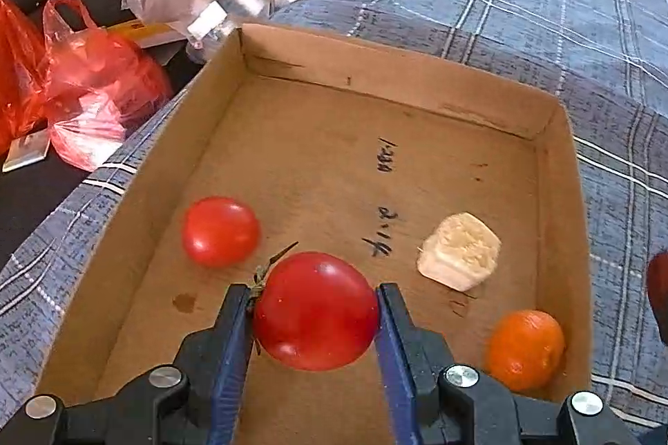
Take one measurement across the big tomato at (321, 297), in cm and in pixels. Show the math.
Physical span ≈ 3.2 cm
Endpoints: (298, 369), (335, 256)
Span in pixels = √((335 − 298)² + (369 − 256)²) = 119 px
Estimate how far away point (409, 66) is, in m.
0.239
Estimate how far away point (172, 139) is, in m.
0.204
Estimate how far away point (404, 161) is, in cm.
23.4
